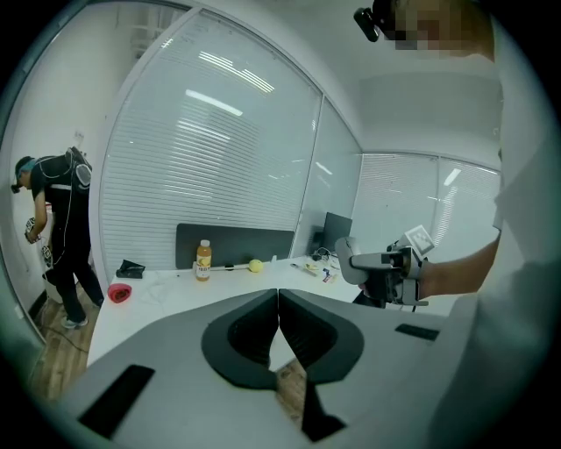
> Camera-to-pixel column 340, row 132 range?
Estimated at 126.2 cm.
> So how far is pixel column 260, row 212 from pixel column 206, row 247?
Estimated: 39.5 cm.
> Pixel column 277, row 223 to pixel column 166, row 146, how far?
77.7 cm or so.
